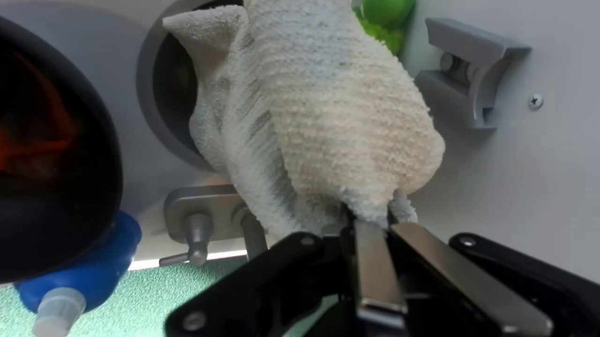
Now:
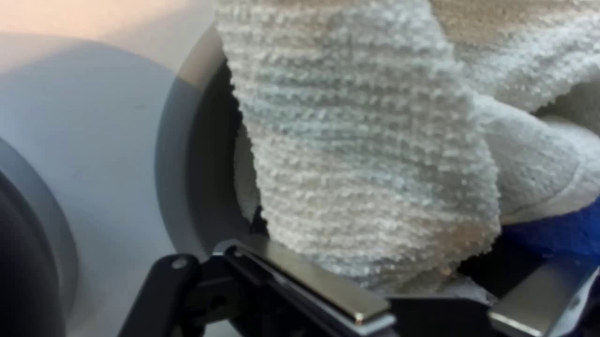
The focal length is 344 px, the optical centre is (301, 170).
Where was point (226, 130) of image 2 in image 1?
[175, 59]
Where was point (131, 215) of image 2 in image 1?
[121, 99]
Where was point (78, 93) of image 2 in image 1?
[97, 34]
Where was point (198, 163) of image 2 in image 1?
[160, 75]
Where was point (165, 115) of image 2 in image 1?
[143, 49]
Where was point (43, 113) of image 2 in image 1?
[77, 43]
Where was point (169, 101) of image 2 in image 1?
[146, 42]
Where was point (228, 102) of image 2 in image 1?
[176, 46]
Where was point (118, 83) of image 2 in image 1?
[120, 31]
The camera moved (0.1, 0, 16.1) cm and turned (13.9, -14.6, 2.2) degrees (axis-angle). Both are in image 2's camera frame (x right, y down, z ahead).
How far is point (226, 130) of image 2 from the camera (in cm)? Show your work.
Same point in image 1: (175, 59)
Lens distortion: small
With the camera's turn undone = (175, 59) rotated by (-13.9, 14.6, -2.2) degrees = (269, 153)
Parallax in x = 269 − 226 = 43 px
Pixels from centre = 269 − 301 = -32 px
Depth = (focal length × move right − pixels from centre × move ahead) / parallax = (344 × 0.1 − (-32) × 16.1) / 43 = (34.4 − (-515.2)) / 43 = 549.6 / 43 = 12.8 cm
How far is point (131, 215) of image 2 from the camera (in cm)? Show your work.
Same point in image 1: (121, 99)
Lens distortion: small
With the camera's turn undone = (121, 99) rotated by (-13.9, 14.6, -2.2) degrees = (223, 191)
Parallax in x = 223 − 131 = 92 px
Pixels from centre = 223 − 301 = -78 px
Depth = (focal length × move right − pixels from centre × move ahead) / parallax = (344 × 0.1 − (-78) × 16.1) / 92 = (34.4 − (-1255.8)) / 92 = 1290.2 / 92 = 14.0 cm
